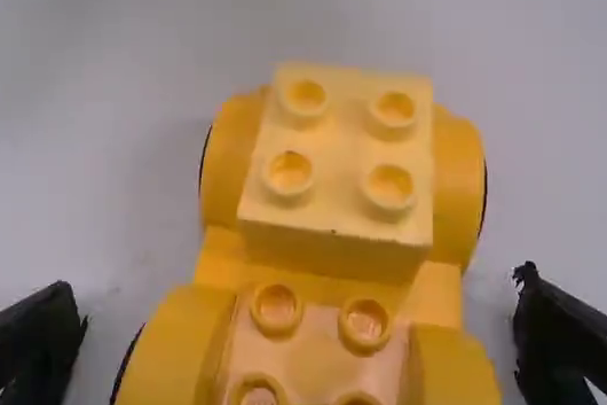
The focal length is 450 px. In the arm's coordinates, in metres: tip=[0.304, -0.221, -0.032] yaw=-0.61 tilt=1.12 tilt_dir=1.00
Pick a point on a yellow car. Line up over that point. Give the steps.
Yellow car: pixel (178, 350)
Going straight down, the gripper lands at: (298, 305)
Gap right in the image ≈ -0.018 m
Gap up in the image ≈ -0.014 m
Image right, in the arm's axes = (cos(yaw), sin(yaw)) = (cos(-0.61), sin(-0.61)) = (0.820, -0.573)
Image up, in the arm's axes = (-sin(yaw), cos(yaw)) = (0.573, 0.820)
Move = gap right × image right + gap up × image up = -0.018 × (0.820, -0.573) + (-0.014) × (0.573, 0.820) = (-0.023, -0.001) m
Target = tip + move = (0.304, -0.221) + (-0.023, -0.001) = (0.281, -0.222) m
Length of the move = √((-0.023)² + (-0.001)²) = 0.023 m
Lined up already (within 0.02 m)? 0.023 ≥ 0.02, so no
